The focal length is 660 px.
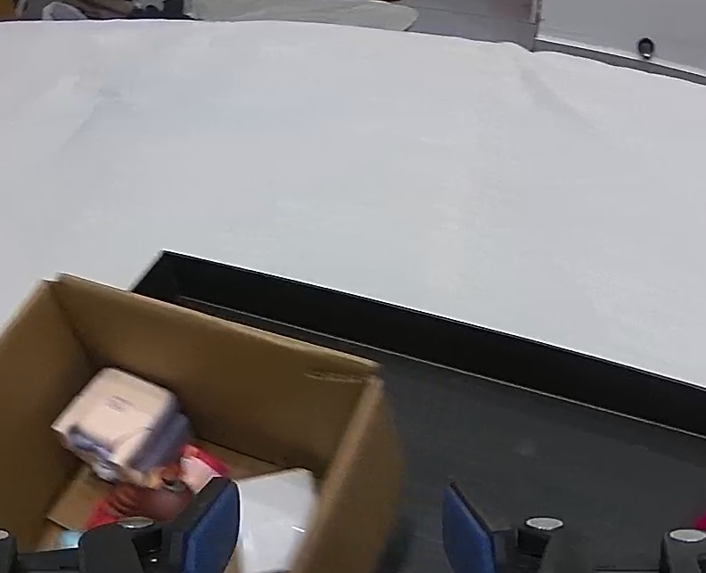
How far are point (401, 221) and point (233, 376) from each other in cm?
21.3

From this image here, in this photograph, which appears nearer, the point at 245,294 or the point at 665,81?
the point at 245,294

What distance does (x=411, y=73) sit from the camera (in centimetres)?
58.6

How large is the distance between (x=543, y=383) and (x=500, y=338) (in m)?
0.04

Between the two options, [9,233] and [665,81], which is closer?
[9,233]

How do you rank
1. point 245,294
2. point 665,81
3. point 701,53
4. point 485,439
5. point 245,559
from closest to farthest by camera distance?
point 245,559, point 485,439, point 245,294, point 665,81, point 701,53

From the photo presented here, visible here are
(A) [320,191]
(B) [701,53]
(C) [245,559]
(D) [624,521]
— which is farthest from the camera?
(B) [701,53]

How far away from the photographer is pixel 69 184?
503mm

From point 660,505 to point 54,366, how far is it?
293 mm

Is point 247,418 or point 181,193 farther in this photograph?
point 181,193

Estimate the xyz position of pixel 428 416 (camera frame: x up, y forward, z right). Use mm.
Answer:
(-65, 327, 38)

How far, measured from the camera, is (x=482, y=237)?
1.396 ft

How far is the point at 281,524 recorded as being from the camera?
10.17 inches

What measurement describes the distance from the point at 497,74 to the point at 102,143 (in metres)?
0.36

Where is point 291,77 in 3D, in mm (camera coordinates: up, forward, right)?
(197, 597, -57)

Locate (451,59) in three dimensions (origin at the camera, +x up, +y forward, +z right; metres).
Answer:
(0.218, 0.603, 0.094)

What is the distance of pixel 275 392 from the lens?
25.8cm

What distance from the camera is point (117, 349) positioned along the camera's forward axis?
285 millimetres

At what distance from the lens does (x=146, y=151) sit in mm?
526

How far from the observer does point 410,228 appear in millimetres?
436

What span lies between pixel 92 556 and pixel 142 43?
716 mm

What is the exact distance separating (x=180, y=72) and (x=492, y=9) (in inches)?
55.88

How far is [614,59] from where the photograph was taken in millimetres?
1458
